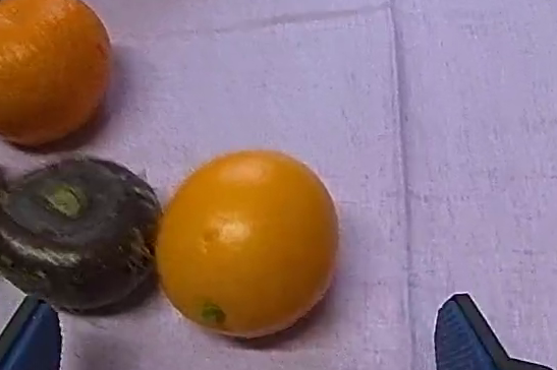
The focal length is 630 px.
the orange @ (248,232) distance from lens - 11.6 cm.
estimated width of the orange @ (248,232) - 3.6 cm.
